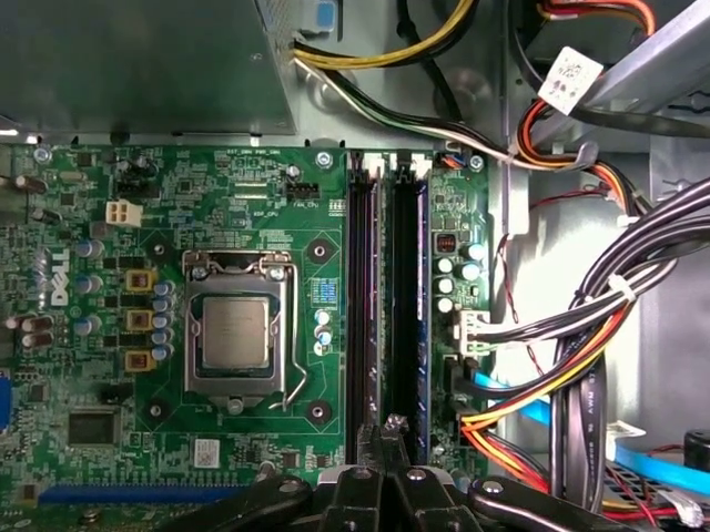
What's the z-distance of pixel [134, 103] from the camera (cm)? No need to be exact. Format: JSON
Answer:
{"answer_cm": 18}
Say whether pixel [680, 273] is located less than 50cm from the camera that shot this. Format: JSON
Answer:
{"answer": true}
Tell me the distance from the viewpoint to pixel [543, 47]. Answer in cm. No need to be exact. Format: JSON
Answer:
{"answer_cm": 21}
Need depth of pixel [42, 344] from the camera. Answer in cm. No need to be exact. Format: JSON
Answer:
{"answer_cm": 20}
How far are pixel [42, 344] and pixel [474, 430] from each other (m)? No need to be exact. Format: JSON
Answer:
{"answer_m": 0.20}
